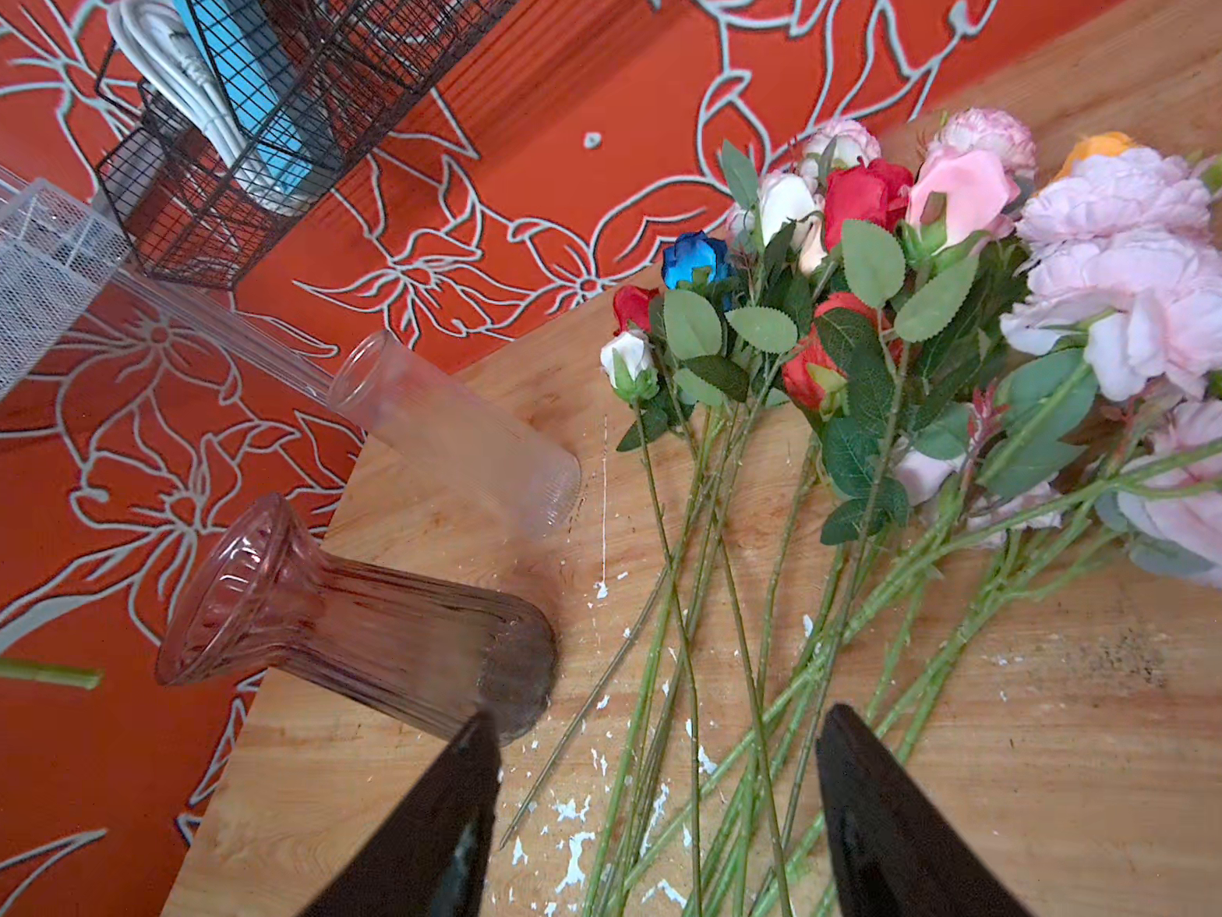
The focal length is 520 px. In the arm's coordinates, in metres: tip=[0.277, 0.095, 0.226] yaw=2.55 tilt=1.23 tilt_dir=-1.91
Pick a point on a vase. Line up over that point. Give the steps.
Vase: pixel (428, 649)
Going straight down, the gripper lands at: (939, 820)
Error right in the picture ≈ -0.250 m
Error up in the picture ≈ 0.090 m
Picture right, in the arm's axes = (cos(yaw), sin(yaw)) = (cos(2.55), sin(2.55)) = (-0.830, 0.558)
Picture up, in the arm's axes = (-sin(yaw), cos(yaw)) = (-0.558, -0.830)
Move = error right × picture right + error up × picture up = -0.250 × (-0.830, 0.558) + 0.090 × (-0.558, -0.830) = (0.157, -0.214) m
Target = tip + move = (0.277, 0.095) + (0.157, -0.214) = (0.434, -0.119) m
Length of the move = √(0.157² + (-0.214)²) = 0.265 m
Lined up before moving (within 0.02 m)? 0.265 ≥ 0.02, so no
